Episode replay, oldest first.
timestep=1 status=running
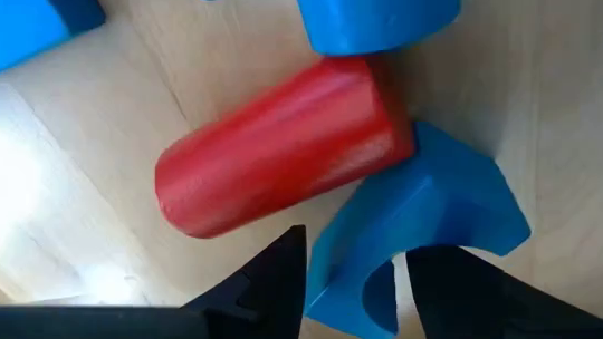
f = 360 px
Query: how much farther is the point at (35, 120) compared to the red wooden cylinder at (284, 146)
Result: 35 mm
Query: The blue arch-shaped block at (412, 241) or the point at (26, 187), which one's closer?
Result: the blue arch-shaped block at (412, 241)
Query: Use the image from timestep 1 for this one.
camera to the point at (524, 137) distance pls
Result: 94 mm
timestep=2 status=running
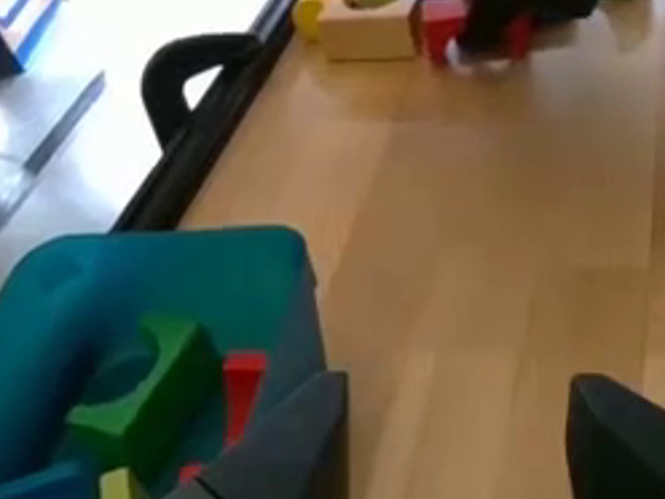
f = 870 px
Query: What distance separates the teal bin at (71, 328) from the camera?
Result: 375 mm
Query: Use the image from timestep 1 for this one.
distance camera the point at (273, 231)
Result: 124 mm
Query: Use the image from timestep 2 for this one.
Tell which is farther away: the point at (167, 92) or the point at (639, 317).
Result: the point at (167, 92)
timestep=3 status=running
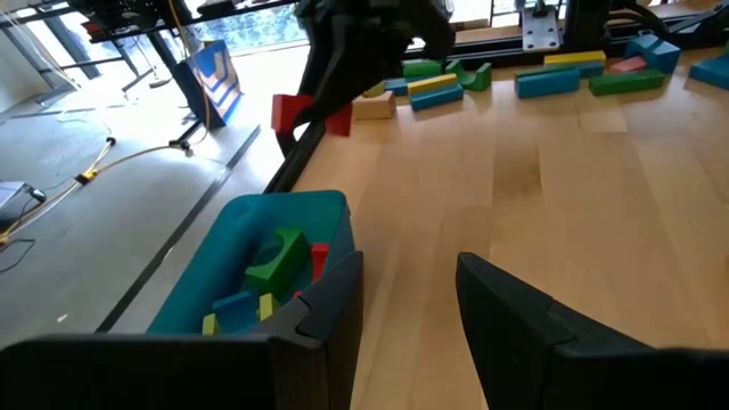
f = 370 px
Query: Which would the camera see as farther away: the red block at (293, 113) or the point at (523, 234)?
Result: the point at (523, 234)
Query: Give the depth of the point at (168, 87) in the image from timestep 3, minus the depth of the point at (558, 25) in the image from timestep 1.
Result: 3495 mm
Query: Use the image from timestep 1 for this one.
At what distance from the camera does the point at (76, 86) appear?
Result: 104 mm
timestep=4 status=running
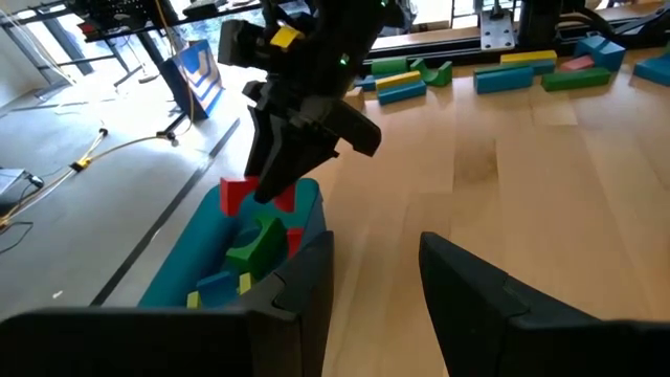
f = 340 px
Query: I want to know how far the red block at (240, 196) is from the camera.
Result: 296 mm
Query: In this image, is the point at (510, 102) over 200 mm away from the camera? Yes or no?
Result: yes
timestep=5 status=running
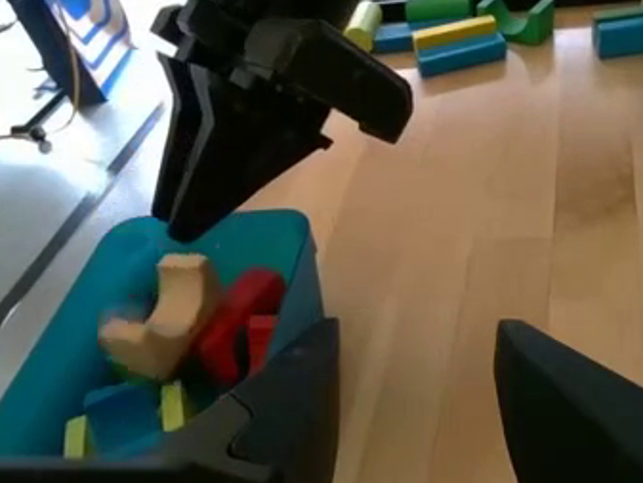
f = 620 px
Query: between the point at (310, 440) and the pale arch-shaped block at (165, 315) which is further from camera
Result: the pale arch-shaped block at (165, 315)
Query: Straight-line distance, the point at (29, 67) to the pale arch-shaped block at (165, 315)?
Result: 3474 mm
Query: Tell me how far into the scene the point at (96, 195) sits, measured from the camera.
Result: 2257 mm
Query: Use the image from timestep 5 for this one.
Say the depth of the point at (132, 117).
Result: 2659 mm
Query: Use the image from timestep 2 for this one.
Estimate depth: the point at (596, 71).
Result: 481 mm
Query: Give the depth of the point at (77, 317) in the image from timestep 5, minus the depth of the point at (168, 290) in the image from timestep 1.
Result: 180 mm
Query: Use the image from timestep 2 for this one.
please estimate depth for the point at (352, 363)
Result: 362 mm
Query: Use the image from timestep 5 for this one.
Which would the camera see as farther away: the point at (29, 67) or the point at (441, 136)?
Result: the point at (29, 67)
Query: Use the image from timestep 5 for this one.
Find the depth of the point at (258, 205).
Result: 455 mm
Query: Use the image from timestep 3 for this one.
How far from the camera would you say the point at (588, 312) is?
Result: 270 mm
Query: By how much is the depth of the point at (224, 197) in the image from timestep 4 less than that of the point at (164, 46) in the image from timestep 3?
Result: 2256 mm
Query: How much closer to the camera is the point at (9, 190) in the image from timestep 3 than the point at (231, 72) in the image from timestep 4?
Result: 980 mm
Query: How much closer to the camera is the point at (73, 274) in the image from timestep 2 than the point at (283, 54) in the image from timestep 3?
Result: 3294 mm
